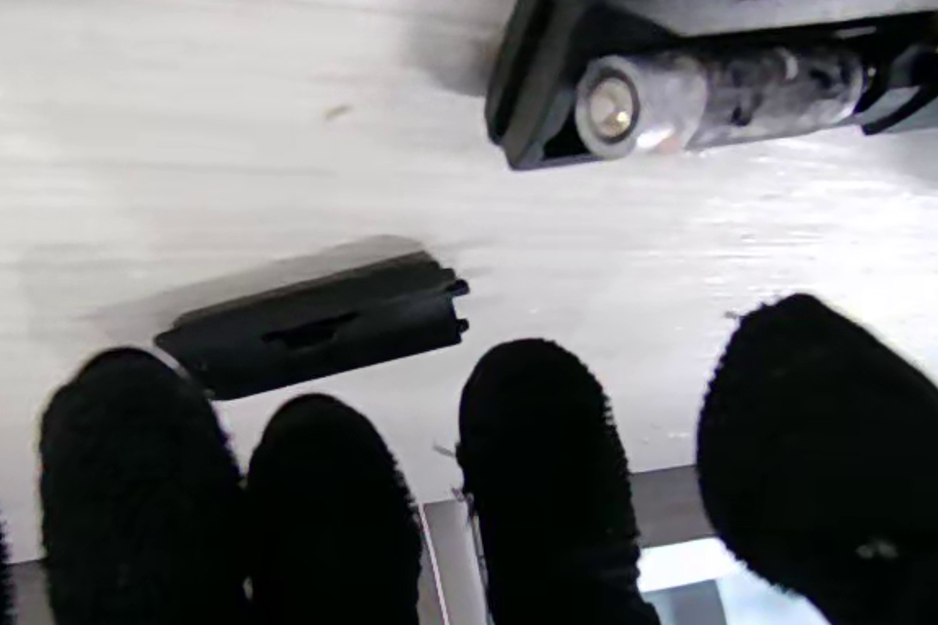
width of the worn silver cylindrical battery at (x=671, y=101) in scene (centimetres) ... 1.0
